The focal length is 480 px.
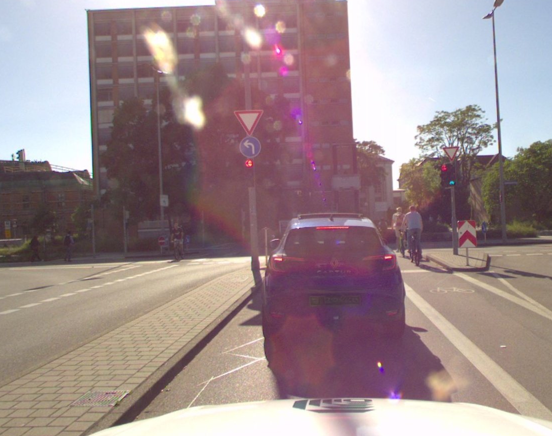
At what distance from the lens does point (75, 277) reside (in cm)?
1704

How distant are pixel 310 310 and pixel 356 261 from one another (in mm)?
790

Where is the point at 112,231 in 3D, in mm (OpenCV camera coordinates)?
(-22210, 1903, 70038)

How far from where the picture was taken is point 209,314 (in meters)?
7.36

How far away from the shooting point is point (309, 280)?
5.75 meters

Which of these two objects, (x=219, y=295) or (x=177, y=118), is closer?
(x=219, y=295)

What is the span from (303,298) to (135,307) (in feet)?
14.6

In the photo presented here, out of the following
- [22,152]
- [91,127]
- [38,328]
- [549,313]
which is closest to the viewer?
[549,313]

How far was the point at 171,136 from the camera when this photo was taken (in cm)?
5545

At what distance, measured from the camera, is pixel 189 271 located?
16.0 metres

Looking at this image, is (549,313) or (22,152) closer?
(549,313)

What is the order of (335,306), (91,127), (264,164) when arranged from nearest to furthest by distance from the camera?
(335,306) → (264,164) → (91,127)

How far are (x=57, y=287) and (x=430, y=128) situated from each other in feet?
209

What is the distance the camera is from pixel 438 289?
9.66 meters

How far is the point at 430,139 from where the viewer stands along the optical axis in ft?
222

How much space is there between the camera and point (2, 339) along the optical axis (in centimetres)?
720

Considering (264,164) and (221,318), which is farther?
(264,164)

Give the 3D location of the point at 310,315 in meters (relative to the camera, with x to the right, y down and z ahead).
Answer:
(0.43, 1.14, 5.75)

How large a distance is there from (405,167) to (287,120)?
93.7 ft

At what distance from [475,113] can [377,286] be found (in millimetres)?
64109

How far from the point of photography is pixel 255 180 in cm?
5397

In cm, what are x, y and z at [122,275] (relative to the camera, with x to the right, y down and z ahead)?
(-485, 184, 1625)

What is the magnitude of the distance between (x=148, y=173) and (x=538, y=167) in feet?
123
